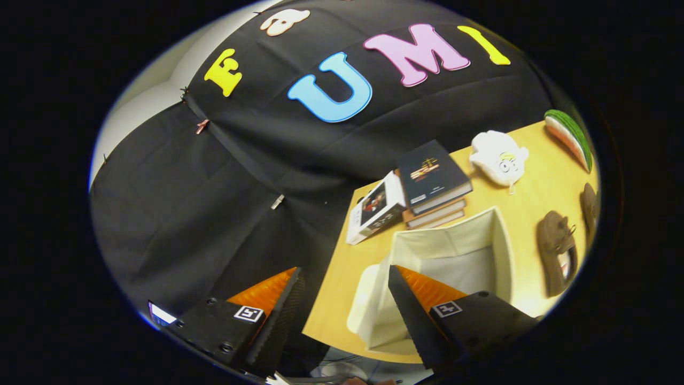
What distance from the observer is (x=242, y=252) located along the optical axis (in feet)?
2.34

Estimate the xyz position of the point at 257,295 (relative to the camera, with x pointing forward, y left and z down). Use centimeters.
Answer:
(8.5, 5.7, 7.0)

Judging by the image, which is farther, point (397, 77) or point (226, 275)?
point (226, 275)

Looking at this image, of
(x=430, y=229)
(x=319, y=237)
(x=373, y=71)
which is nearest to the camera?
(x=430, y=229)

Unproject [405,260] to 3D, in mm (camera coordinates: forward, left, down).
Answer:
(303, -112, 133)

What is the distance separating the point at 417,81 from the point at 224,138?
956 millimetres

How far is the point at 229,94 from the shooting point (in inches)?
21.66

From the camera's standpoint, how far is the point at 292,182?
92.2 centimetres

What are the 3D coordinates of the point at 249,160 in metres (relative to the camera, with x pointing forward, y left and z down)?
(0.816, 0.523, -0.241)

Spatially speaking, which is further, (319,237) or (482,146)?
(319,237)

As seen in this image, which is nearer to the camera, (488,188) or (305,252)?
(488,188)

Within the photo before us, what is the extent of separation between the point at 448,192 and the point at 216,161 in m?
1.04

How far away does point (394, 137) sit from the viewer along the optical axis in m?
0.67

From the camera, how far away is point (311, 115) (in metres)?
0.65

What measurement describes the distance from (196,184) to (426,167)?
3.237ft

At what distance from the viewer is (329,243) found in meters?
1.06

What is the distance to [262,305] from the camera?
0.07 m

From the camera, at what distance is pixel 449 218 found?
40.7cm

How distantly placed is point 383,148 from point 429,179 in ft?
1.22

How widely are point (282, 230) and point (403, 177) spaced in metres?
0.72

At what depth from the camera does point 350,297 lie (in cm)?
45.7

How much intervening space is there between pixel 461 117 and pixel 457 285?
68.4 cm

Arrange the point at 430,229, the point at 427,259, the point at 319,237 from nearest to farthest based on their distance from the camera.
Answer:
the point at 430,229
the point at 427,259
the point at 319,237
